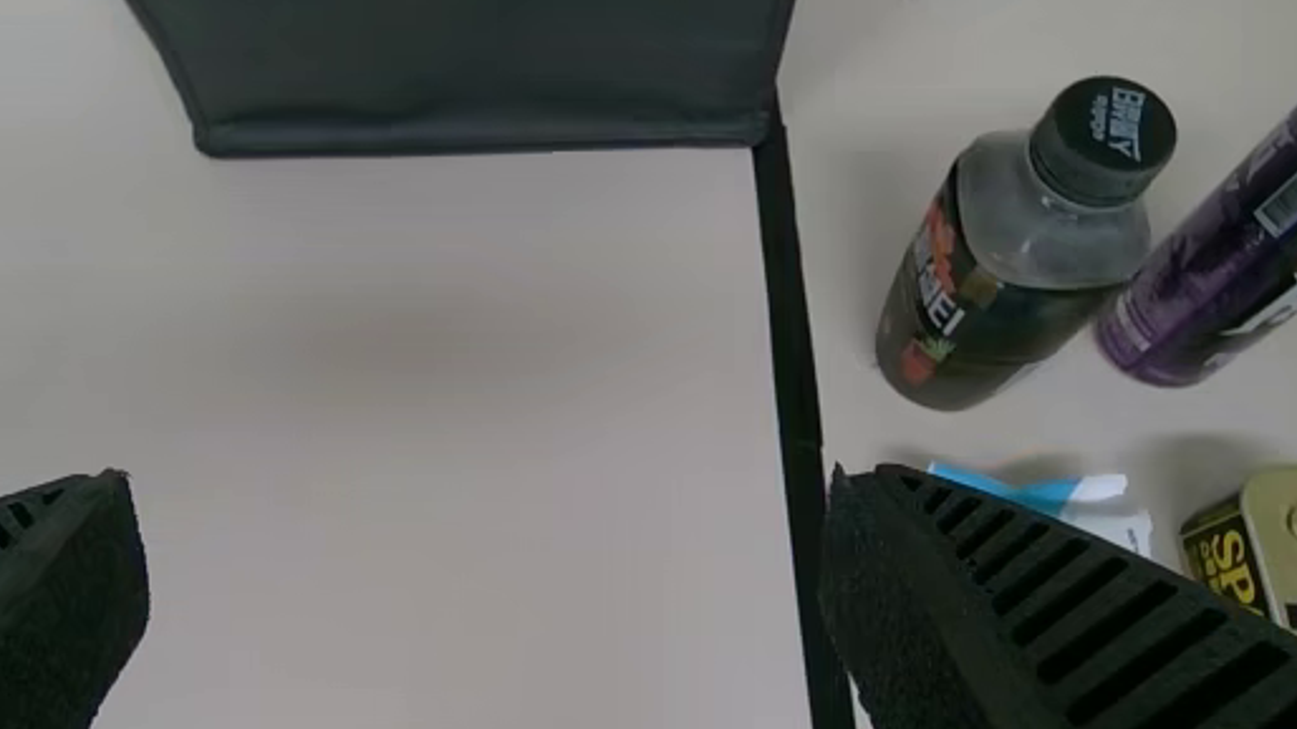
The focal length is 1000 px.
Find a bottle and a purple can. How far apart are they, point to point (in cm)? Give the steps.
Bottle: at (1033, 233), depth ≈ 34.3 cm
Purple can: at (1273, 238), depth ≈ 36.7 cm
Gap in the image plane ≈ 10.2 cm
Depth gap = 36.7 - 34.3 = 2.4 cm
Total distance = sqrt(gap in the image plane^2 + depth gap^2) = sqrt(10.2^2 + 2.4^2) = 10.5 cm
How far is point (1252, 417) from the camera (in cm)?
45.9
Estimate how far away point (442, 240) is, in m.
0.501
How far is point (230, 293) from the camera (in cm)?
49.1
